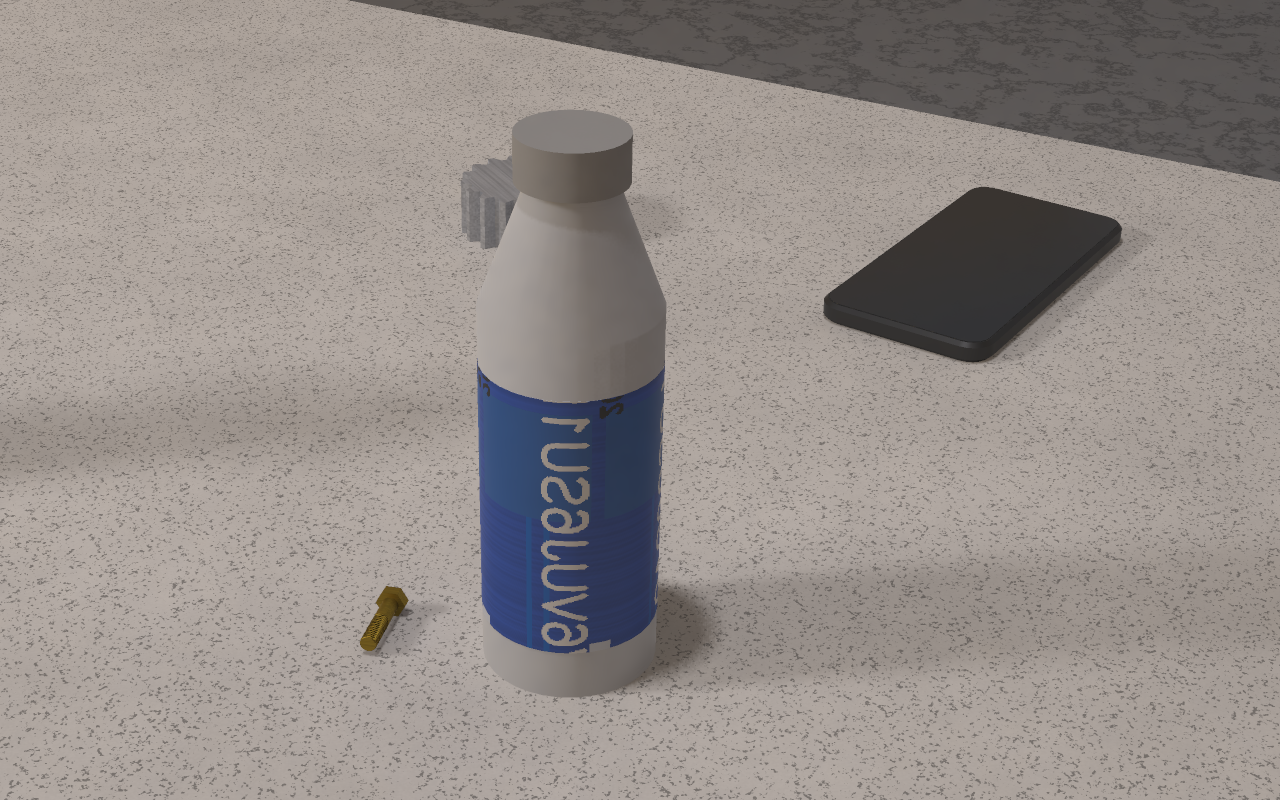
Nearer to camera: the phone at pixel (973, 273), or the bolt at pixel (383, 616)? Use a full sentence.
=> In this photo, of the phone at pixel (973, 273) and the bolt at pixel (383, 616), the one closer to the camera is the bolt.
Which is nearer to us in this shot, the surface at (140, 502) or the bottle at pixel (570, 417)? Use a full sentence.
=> Weighing the surface at (140, 502) against the bottle at pixel (570, 417) for camera distance, the nearer is the bottle at pixel (570, 417).
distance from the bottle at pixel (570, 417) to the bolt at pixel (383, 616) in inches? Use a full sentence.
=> The segment joining the bottle at pixel (570, 417) and the bolt at pixel (383, 616) has a length of 4.1 inches.
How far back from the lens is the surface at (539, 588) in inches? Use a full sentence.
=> The distance from the camera to the surface at (539, 588) comes out to 20.5 inches.
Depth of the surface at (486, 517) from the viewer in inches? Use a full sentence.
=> Measured from the camera, the surface at (486, 517) is 20.7 inches away.
